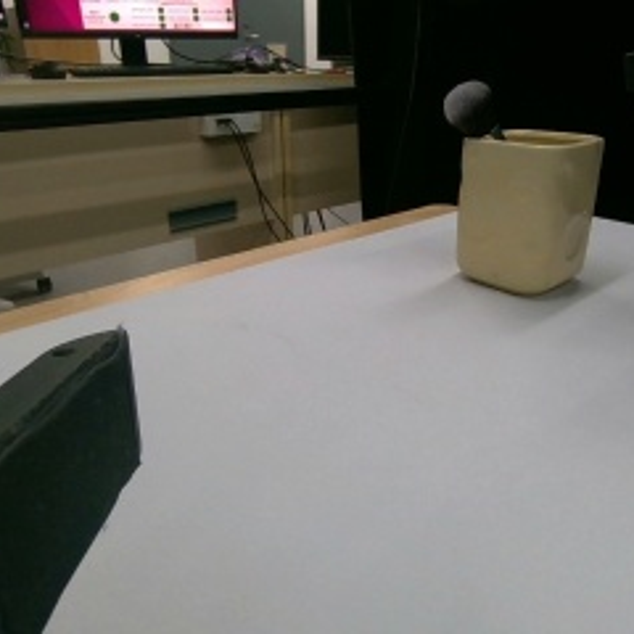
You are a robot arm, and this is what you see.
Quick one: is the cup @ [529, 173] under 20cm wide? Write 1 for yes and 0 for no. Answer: 1
